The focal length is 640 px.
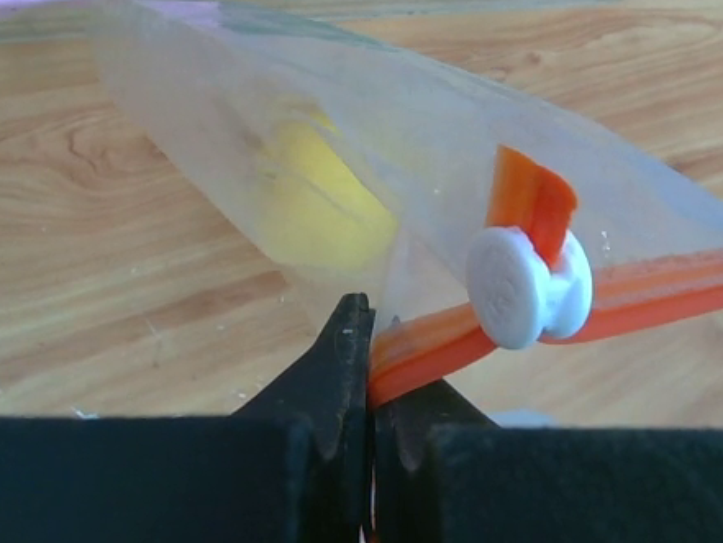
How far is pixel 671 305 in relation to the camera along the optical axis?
0.108 m

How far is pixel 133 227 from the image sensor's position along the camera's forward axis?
0.351 meters

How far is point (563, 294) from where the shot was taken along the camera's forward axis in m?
0.085

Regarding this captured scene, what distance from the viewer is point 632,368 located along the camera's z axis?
48.0cm

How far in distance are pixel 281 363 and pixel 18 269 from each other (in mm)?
147

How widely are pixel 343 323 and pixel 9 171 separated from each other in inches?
10.85

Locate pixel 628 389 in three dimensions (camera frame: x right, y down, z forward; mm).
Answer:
(200, 88, 478)

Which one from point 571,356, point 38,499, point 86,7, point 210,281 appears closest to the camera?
point 38,499

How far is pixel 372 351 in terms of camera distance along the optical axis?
4.36 inches

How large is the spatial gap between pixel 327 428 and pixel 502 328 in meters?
0.028

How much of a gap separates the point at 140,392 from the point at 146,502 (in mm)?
335

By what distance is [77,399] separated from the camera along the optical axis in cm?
33.3

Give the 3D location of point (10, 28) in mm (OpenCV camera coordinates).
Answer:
(-179, -124, 320)

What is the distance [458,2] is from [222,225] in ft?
0.731

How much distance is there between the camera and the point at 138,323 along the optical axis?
348 millimetres

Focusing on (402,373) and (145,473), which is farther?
(402,373)

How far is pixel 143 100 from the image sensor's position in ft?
1.073

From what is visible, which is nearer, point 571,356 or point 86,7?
point 86,7

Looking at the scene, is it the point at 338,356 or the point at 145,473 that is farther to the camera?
the point at 338,356

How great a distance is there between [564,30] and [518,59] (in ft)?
0.182

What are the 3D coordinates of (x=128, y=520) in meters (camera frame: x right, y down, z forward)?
(-0.011, 0.012, 0.032)

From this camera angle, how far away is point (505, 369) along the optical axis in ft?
1.432

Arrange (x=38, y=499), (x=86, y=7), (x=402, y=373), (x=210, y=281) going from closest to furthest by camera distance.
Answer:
(x=38, y=499) → (x=402, y=373) → (x=86, y=7) → (x=210, y=281)
